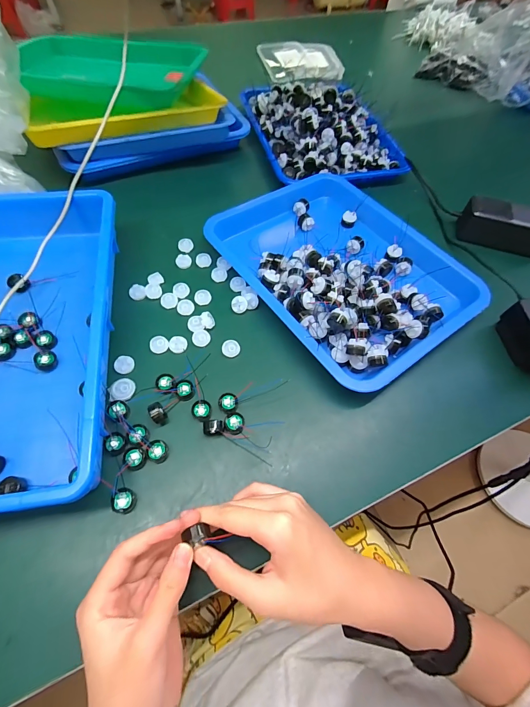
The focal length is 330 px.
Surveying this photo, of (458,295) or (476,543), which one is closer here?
(458,295)

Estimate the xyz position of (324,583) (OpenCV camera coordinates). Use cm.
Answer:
(3.9, 15.2, 21.6)

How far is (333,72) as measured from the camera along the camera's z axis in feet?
2.73

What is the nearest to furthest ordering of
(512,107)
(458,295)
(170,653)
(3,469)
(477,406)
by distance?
(170,653), (3,469), (477,406), (458,295), (512,107)

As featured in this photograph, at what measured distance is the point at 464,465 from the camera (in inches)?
43.26

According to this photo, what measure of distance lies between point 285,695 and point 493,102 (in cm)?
114.7

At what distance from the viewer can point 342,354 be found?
1.249 feet

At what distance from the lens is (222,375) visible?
1.237 feet

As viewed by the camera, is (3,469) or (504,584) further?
(504,584)

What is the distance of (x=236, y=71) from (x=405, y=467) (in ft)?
5.06

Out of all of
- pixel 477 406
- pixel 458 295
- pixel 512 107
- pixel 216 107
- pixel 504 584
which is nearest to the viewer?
pixel 477 406

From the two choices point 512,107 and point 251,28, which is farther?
point 251,28

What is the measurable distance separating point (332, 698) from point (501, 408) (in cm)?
35.0

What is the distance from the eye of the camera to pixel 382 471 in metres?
0.33

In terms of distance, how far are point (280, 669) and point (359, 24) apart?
71.84 inches

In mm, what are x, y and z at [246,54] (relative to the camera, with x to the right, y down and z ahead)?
(-69, -1123, 1232)

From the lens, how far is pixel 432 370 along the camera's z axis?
412mm

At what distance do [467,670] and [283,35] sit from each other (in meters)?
1.70

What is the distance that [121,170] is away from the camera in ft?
1.87

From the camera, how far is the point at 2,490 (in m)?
0.29

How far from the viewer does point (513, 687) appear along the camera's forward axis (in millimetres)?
264

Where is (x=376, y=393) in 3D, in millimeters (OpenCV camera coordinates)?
(130, 47, 381)

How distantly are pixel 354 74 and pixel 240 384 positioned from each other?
60.24 inches
